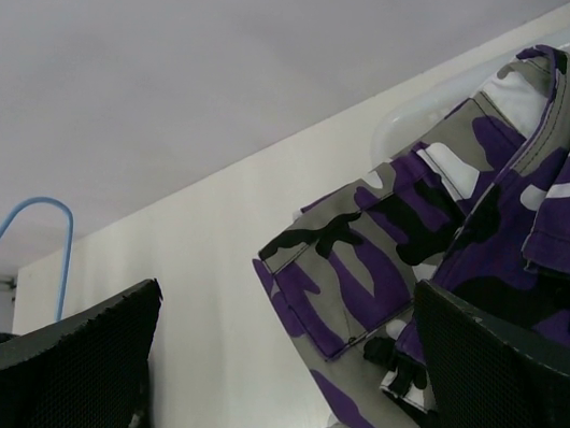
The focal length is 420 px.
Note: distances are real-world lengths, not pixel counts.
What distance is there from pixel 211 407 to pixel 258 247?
0.688ft

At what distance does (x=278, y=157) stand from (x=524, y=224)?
0.354 meters

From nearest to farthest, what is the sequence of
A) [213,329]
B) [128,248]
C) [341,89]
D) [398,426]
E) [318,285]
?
[398,426], [318,285], [341,89], [213,329], [128,248]

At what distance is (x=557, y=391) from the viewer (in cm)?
6.7

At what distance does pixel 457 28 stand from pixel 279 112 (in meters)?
0.210

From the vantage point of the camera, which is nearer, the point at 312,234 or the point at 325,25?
the point at 312,234

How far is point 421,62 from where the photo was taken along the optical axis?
0.456m

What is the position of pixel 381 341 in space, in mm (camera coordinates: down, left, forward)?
(81, -61, 262)

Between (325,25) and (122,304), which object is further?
(325,25)

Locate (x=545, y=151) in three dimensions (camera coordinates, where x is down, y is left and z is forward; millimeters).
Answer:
(-39, -163, 259)

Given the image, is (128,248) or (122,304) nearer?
(122,304)

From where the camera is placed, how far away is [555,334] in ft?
0.656

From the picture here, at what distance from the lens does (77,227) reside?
756 mm

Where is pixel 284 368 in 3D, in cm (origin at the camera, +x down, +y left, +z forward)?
(17.7, 0.0, 47.6)

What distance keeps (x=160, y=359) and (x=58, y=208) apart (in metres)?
0.295

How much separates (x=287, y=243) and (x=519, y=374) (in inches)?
9.22

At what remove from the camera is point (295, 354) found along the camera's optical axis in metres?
0.472

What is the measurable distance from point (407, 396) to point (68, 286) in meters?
0.738

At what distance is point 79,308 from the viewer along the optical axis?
75.4cm

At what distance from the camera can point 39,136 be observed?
505mm

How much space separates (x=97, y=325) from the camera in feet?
0.333

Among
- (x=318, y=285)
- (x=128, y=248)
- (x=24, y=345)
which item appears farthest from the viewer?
(x=128, y=248)

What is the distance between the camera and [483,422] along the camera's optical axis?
9.3 centimetres
